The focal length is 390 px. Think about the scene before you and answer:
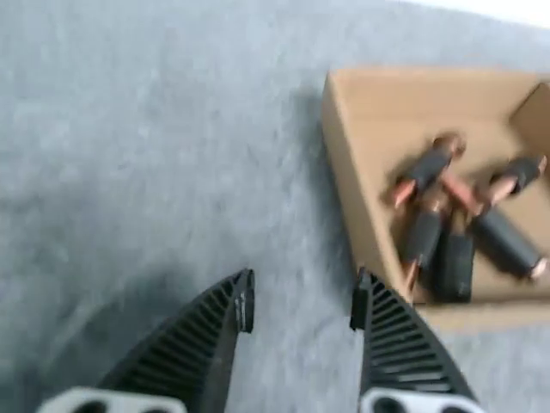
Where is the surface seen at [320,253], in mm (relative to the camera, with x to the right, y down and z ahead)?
(19, 24, 202)

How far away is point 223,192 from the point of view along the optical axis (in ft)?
0.714

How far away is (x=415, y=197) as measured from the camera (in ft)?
0.728

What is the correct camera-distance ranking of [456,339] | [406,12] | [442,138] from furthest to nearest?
[406,12], [442,138], [456,339]

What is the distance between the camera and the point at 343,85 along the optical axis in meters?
0.238

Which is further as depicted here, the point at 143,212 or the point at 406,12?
the point at 406,12

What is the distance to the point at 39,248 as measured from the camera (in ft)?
0.609

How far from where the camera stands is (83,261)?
0.604ft

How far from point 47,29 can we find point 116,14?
0.052 meters

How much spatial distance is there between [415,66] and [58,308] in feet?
0.973

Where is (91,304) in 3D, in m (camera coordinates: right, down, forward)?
(-0.086, 0.043, 0.173)

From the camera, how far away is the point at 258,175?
228 mm

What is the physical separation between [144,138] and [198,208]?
2.44 inches

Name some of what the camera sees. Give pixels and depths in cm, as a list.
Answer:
- box [361, 163]: 18.8 cm

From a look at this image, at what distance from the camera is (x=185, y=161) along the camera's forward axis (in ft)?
0.747

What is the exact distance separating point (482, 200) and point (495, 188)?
1.6 centimetres

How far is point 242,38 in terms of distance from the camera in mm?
311

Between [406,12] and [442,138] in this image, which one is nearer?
[442,138]
